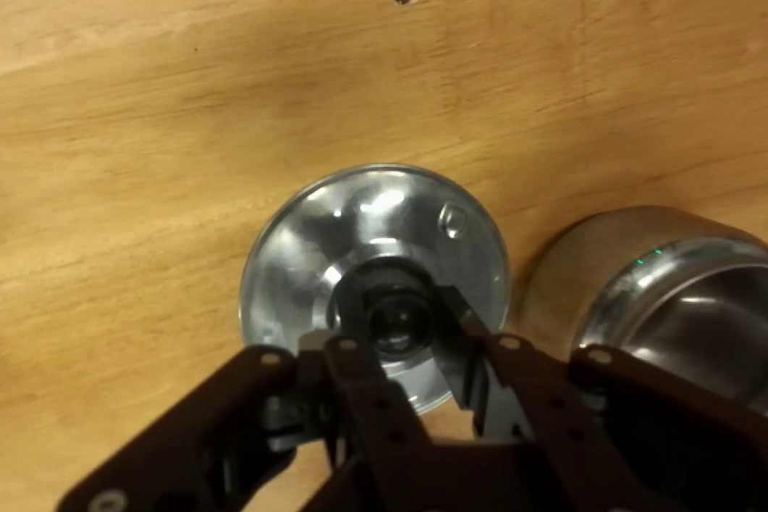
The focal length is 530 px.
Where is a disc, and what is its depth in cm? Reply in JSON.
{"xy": [382, 211], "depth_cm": 17.2}
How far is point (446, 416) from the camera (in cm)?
31.8
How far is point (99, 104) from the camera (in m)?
0.228
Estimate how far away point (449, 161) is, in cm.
25.8
